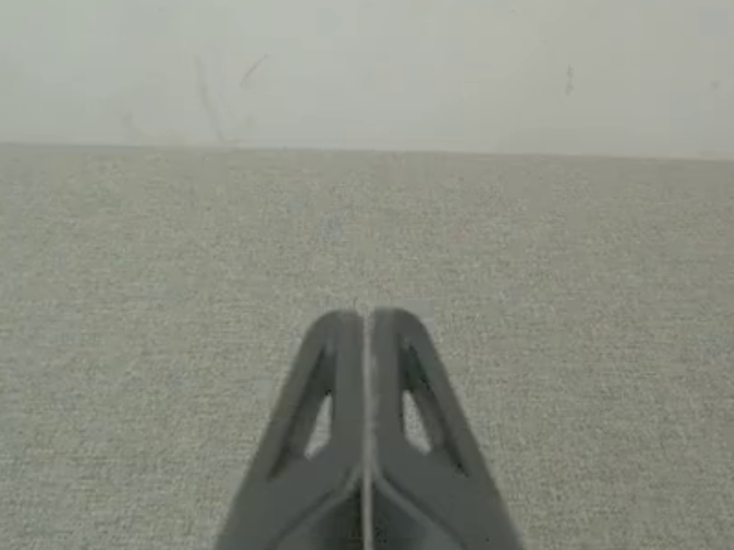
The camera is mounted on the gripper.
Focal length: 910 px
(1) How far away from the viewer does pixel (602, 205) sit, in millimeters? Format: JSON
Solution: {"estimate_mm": 436}
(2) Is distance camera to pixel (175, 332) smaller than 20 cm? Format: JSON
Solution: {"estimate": false}
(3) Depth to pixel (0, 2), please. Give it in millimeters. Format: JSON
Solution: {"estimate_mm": 606}
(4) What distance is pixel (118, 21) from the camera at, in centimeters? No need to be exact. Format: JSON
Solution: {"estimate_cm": 61}
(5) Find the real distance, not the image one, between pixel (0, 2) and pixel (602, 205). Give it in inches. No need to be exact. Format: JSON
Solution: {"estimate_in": 17}
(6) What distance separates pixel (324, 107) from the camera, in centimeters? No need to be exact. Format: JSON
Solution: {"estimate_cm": 65}
